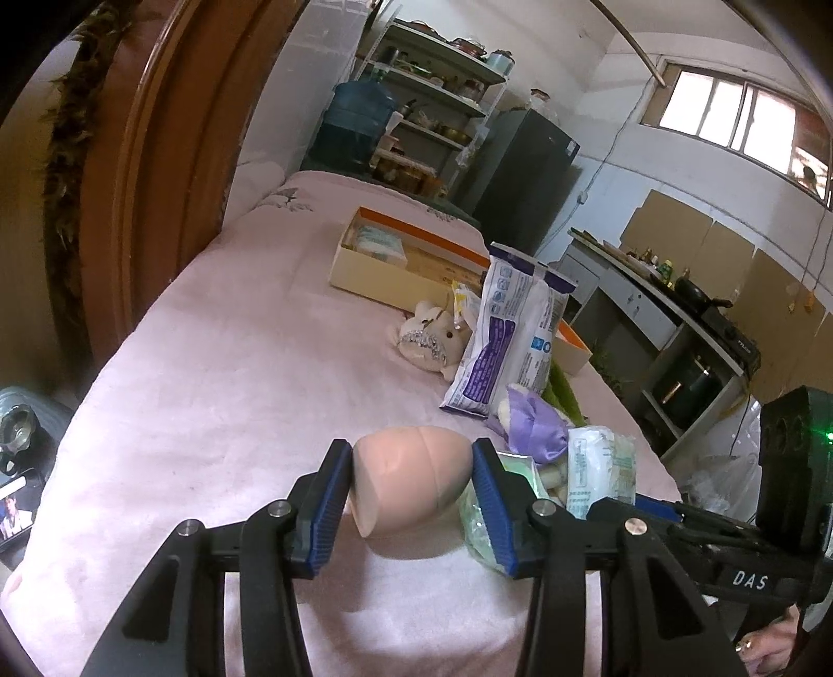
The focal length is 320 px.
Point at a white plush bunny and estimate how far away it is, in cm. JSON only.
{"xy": [432, 338], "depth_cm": 20.4}
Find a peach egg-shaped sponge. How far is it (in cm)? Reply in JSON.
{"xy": [417, 485], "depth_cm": 9.6}
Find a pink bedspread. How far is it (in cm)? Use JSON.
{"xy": [235, 364], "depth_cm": 15.2}
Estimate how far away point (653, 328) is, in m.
1.059
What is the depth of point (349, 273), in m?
0.256
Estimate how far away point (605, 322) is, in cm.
149.2
